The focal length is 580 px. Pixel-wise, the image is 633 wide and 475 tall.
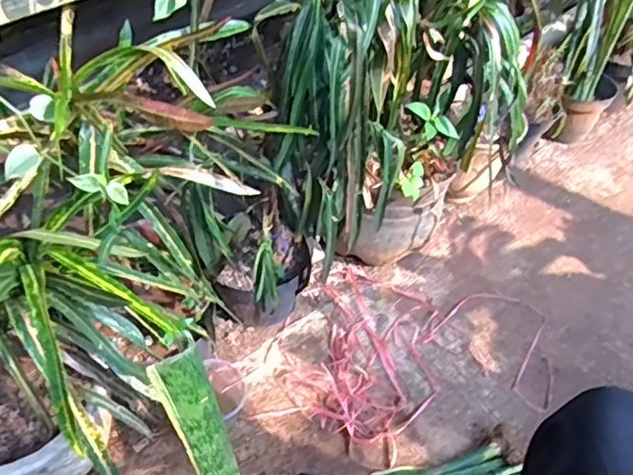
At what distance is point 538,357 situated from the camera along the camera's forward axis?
94.1 cm

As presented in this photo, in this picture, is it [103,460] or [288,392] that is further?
[288,392]

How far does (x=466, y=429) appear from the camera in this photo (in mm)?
843

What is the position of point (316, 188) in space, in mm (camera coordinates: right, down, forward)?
(1, -60, 732)

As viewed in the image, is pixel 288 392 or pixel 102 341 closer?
pixel 102 341

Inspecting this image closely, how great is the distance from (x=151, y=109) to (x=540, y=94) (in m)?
0.895

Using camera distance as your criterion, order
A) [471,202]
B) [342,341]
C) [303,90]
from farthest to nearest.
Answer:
1. [471,202]
2. [342,341]
3. [303,90]

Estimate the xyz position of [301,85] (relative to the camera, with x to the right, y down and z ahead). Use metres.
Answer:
(-0.016, -0.169, 0.666)

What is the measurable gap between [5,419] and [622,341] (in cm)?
94.3

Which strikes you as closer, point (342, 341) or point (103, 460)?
point (103, 460)

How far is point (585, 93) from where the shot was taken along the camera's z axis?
4.276 ft

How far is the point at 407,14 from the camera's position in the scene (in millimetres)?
691

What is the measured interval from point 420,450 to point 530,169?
2.349 ft

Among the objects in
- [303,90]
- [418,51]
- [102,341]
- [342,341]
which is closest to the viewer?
[102,341]

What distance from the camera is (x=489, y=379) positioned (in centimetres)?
90.1

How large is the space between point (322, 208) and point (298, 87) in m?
0.152

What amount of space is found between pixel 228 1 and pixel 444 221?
0.768 m

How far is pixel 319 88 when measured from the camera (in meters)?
0.664

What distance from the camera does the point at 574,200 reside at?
1193 millimetres

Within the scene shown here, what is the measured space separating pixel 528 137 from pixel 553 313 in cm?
41.3

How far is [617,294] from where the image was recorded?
3.398 ft

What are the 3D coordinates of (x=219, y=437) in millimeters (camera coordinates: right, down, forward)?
(-58, 121, 344)

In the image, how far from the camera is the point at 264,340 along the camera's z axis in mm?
933
